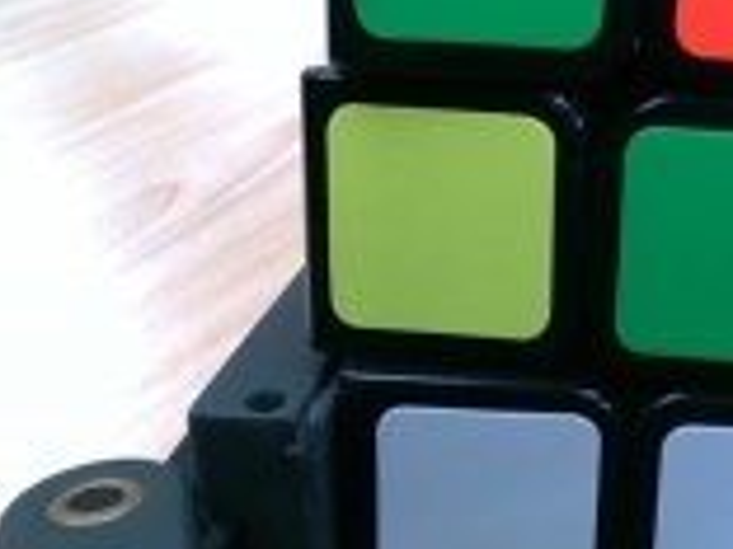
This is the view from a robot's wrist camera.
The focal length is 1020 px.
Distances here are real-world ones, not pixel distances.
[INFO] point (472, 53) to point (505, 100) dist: 0.4 centimetres
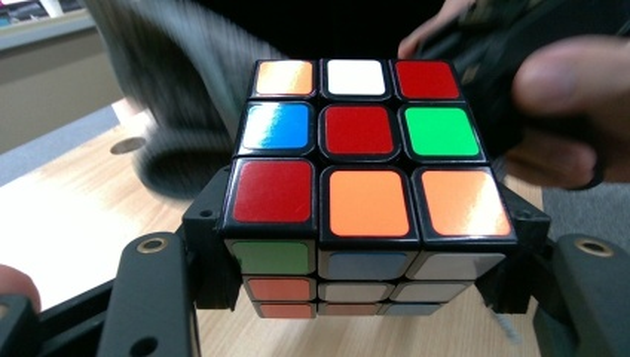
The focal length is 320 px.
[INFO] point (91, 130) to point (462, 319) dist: 174.0 centimetres
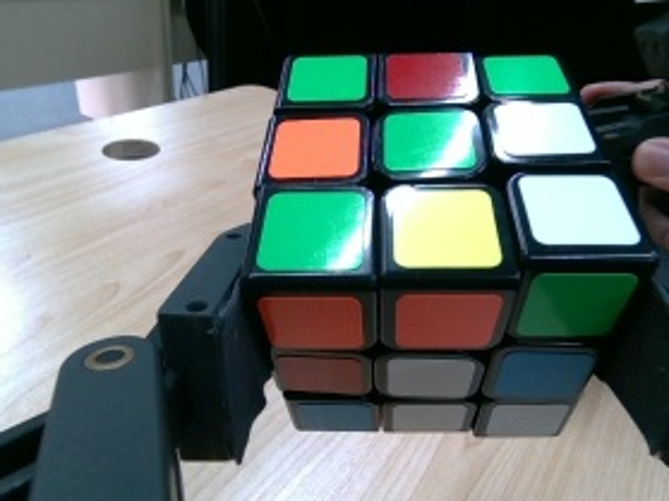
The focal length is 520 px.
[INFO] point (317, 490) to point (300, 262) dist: 17.1 centimetres
